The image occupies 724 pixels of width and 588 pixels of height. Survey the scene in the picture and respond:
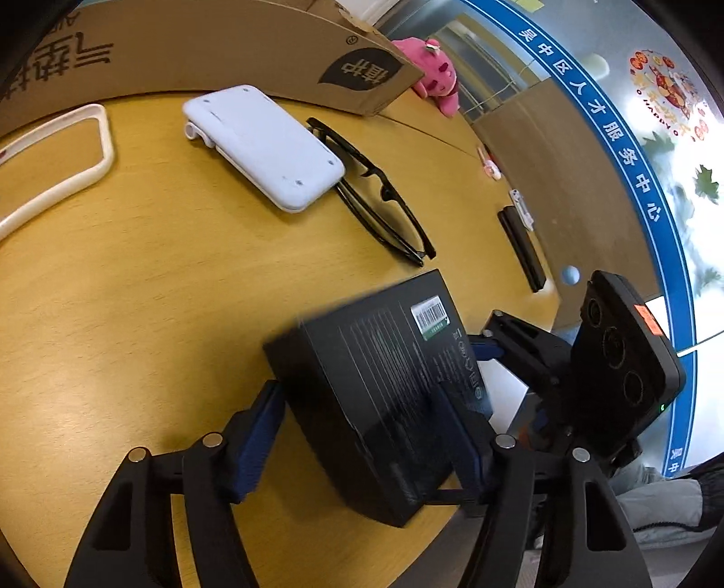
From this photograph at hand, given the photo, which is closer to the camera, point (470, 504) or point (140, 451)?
point (140, 451)

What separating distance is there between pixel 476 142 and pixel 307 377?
76.4cm

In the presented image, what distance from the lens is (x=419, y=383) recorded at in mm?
122

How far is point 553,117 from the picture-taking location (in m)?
0.485

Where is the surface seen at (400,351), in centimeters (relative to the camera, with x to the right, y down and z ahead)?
(1.9, 1.7, 12.0)

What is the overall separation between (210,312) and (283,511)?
0.102 meters

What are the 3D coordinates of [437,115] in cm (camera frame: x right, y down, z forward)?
(17.1, -42.2, 46.7)

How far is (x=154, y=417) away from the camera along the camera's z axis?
0.087 m

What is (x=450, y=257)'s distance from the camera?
0.265 meters

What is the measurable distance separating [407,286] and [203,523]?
12.7cm

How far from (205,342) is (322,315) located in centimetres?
5.7

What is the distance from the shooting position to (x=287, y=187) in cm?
13.5

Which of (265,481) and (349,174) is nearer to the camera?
(265,481)

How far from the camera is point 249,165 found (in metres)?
0.127

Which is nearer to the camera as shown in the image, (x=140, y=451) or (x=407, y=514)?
(x=140, y=451)

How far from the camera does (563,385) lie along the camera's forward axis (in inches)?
5.84

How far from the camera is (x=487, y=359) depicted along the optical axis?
0.188 m

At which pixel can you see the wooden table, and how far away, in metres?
(136,294), 0.095 metres
